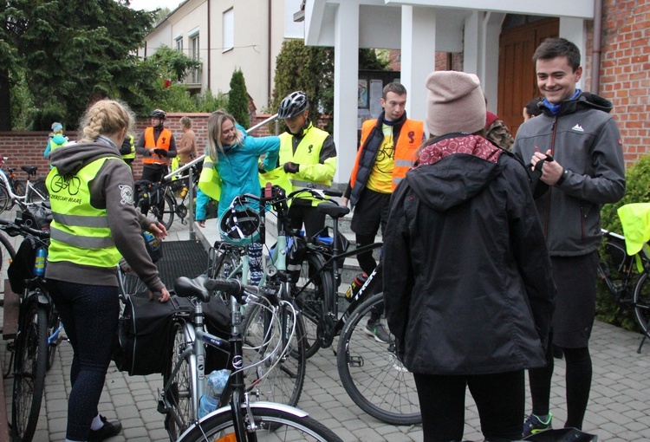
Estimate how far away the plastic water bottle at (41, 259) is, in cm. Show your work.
Edge pixels: (42, 246), (38, 276)
True size ≈ 19.1 cm
Size in the image = sqrt((42 - 38)^2 + (276 - 246)^2) = 30 px
Focal length ≈ 670 px
Distance = focal length * true size / size in the image = 670 * 19.1 / 30 = 426.6 cm
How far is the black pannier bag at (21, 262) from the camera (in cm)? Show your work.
Edge pixels: (36, 242), (11, 289)
True size ≈ 33.5 cm
Size in the image = sqrt((36 - 11)^2 + (289 - 242)^2) = 53 px
Distance = focal length * true size / size in the image = 670 * 33.5 / 53 = 423.5 cm
